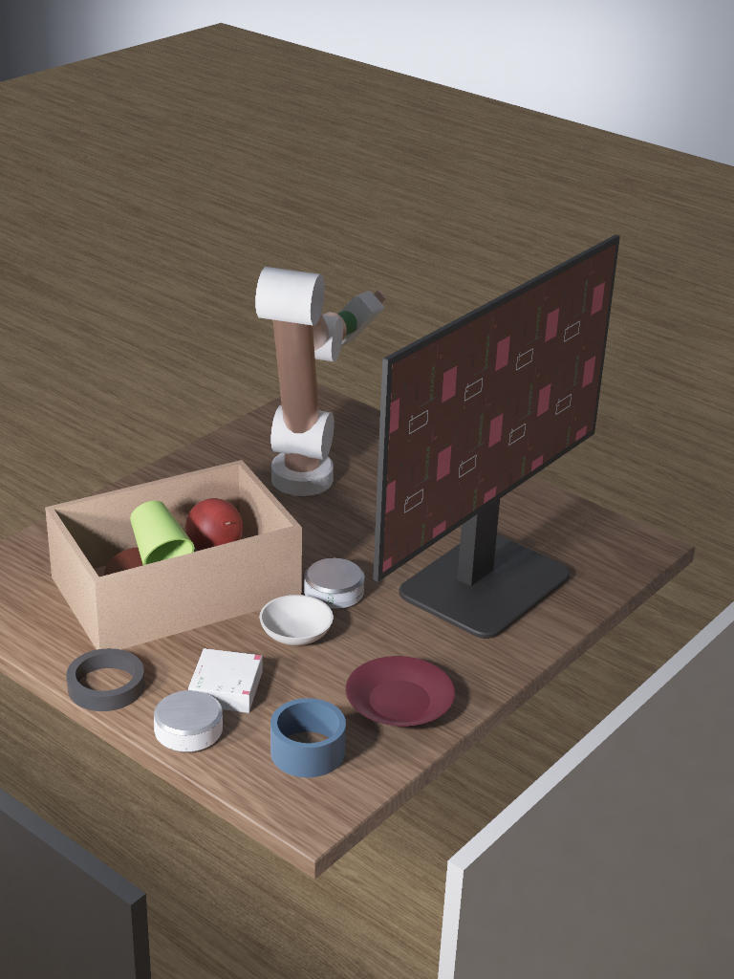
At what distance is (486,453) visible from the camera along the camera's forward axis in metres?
2.080

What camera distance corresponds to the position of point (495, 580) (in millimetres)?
2222

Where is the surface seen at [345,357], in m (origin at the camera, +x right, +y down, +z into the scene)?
(-0.067, -0.412, 4.796)

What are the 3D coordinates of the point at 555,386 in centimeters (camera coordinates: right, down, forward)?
(26.5, -14.5, 216.6)

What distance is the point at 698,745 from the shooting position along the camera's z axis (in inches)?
79.49

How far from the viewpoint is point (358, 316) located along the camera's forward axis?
104.67 inches

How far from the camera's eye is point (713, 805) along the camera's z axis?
85.62 inches

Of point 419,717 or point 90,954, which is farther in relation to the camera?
point 419,717

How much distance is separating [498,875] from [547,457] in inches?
29.48

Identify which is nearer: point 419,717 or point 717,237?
point 419,717

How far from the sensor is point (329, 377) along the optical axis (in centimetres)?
468.0

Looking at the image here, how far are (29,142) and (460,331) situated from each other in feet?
15.829

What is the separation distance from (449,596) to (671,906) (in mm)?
545

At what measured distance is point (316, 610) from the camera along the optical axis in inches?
84.07

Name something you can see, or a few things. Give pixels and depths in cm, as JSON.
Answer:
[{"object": "can", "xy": [334, 582], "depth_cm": 216.2}, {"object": "cup", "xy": [159, 533], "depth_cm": 208.7}]

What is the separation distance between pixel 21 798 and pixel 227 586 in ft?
3.995

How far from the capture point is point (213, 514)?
7.123ft

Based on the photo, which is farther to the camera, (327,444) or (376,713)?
(327,444)
